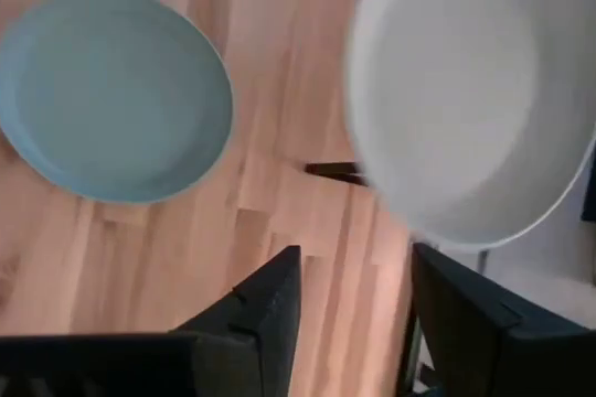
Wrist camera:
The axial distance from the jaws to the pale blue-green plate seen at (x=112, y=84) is 0.24 m.
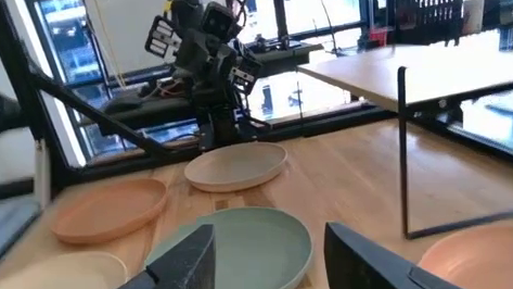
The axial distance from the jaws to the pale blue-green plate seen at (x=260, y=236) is 0.28 m.
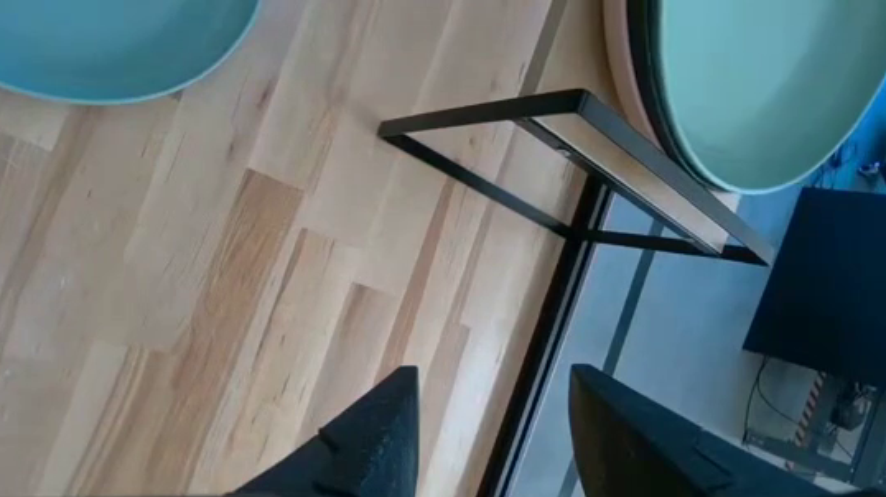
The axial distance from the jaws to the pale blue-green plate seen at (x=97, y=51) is 0.19 m.
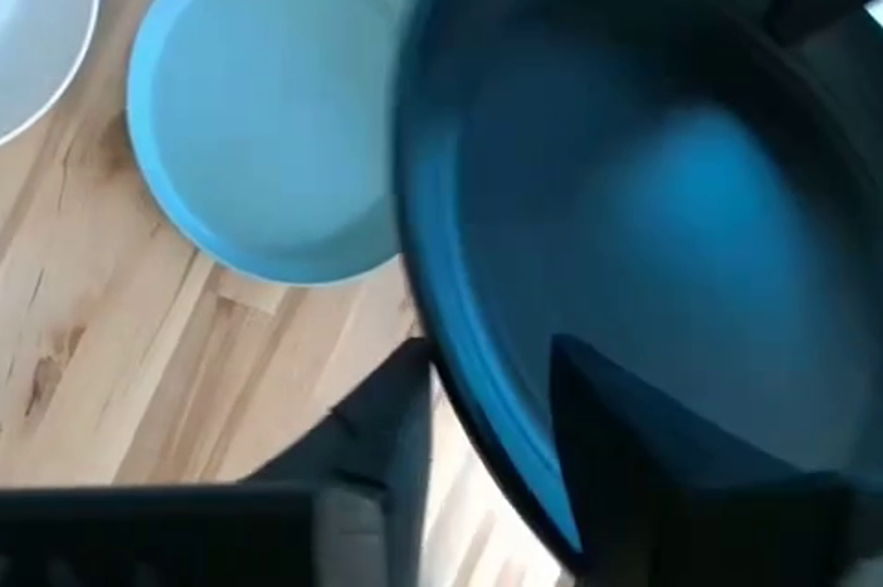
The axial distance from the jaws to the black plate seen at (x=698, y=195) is 0.06 m.
